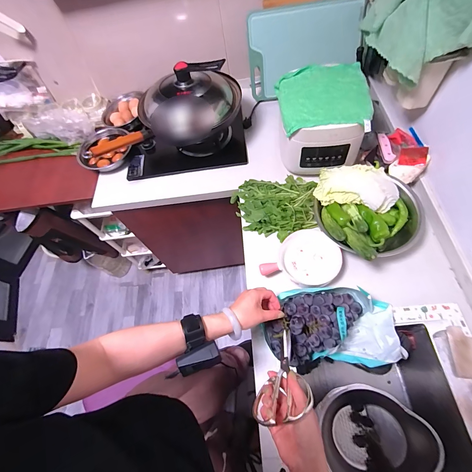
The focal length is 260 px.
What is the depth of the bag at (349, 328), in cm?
56.1
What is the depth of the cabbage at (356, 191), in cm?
66.8
